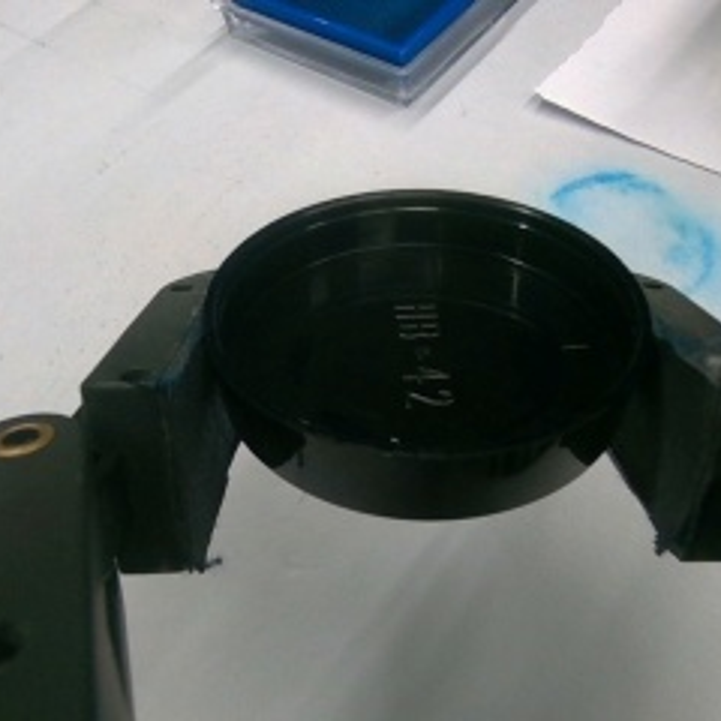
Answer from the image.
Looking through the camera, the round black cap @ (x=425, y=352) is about 10.2 cm away.
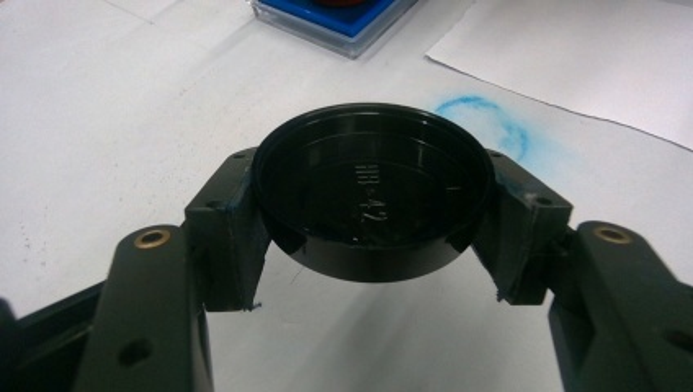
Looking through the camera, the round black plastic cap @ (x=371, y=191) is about 10.5 cm away.
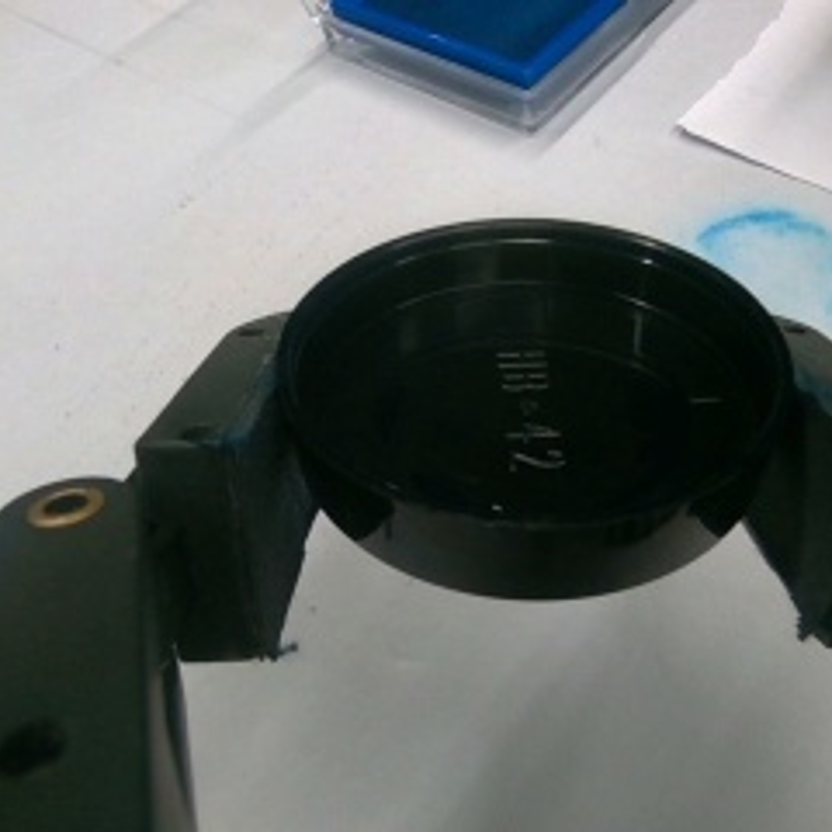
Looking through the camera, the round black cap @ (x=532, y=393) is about 10.7 cm away.
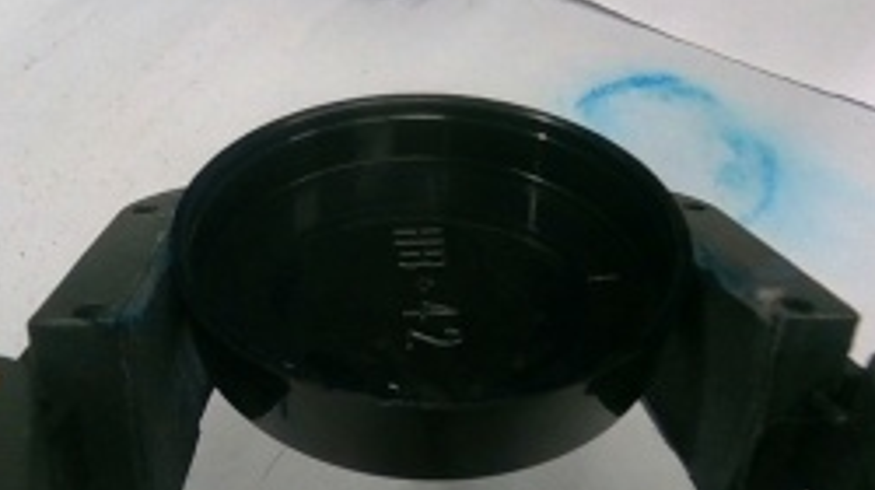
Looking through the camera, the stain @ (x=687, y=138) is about 16.9 cm away.
